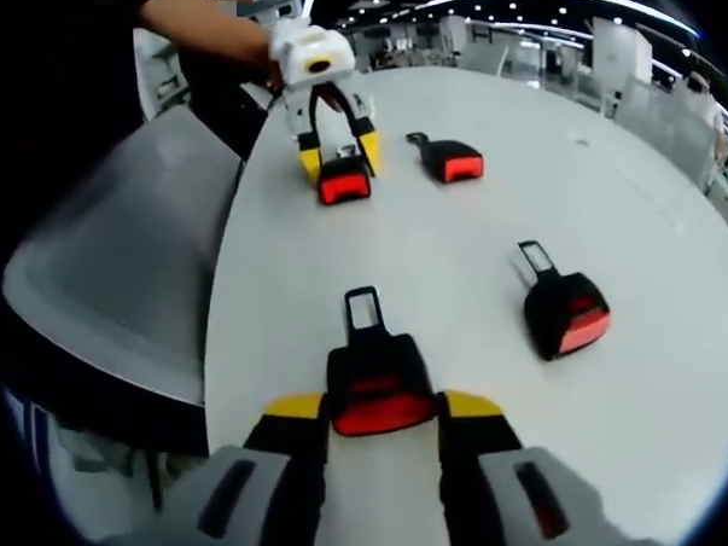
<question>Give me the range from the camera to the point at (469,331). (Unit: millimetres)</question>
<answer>Looks like 145 millimetres.</answer>
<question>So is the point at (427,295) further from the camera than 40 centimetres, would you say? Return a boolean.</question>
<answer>false</answer>
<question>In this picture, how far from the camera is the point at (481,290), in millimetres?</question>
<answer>Around 161 millimetres.</answer>
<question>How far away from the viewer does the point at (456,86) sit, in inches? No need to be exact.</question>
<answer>25 inches or so.</answer>
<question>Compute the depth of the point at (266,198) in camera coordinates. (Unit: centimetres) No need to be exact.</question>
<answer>Looks like 30 centimetres.</answer>
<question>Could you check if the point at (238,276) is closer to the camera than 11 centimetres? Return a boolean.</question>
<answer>false</answer>
